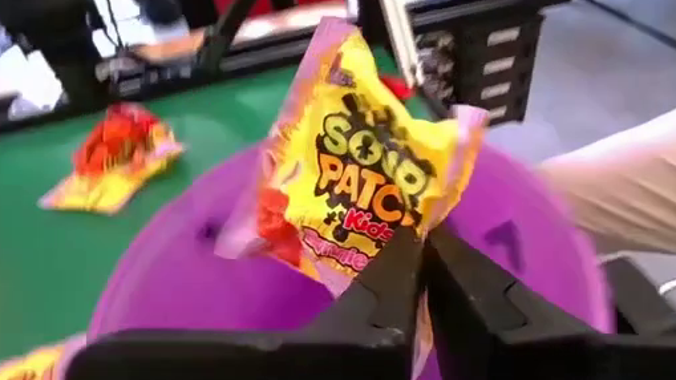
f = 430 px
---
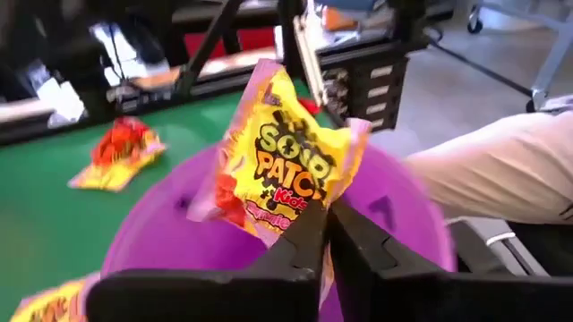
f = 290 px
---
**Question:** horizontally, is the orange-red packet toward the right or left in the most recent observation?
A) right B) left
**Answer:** B

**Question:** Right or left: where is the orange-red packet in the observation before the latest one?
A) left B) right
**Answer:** A

